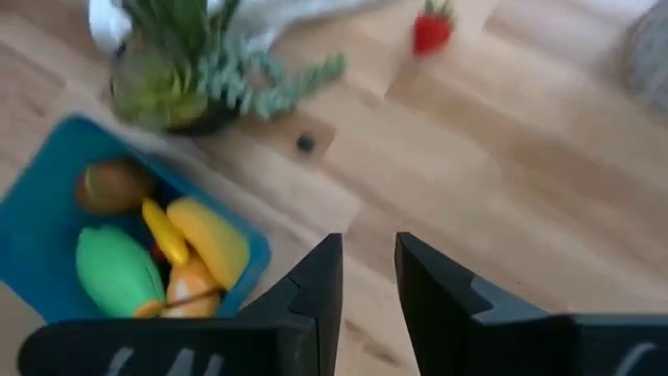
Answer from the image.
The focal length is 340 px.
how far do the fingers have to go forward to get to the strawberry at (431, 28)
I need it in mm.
203 millimeters
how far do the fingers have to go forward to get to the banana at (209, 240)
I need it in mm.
130 millimeters
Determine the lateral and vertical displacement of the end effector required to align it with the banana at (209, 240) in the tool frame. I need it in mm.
left: 111 millimeters, down: 71 millimeters
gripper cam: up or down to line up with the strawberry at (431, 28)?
up
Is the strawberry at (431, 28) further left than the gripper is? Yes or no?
no
